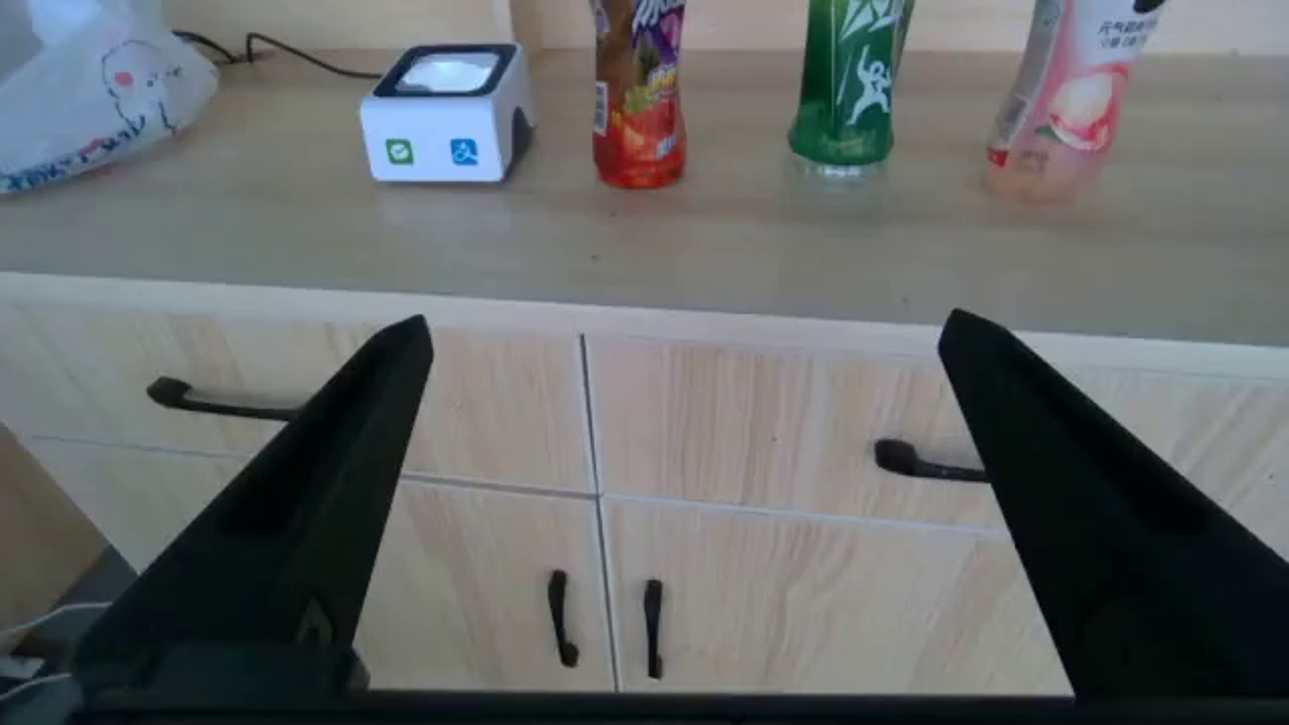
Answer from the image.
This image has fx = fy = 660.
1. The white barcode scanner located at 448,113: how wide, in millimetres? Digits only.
124
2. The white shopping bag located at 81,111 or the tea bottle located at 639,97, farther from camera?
white shopping bag
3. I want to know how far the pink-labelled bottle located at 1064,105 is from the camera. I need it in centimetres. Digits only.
39.4
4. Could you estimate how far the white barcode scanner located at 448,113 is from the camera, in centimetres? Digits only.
44.8
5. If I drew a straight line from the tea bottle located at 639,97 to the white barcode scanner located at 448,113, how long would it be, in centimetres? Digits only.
13.4
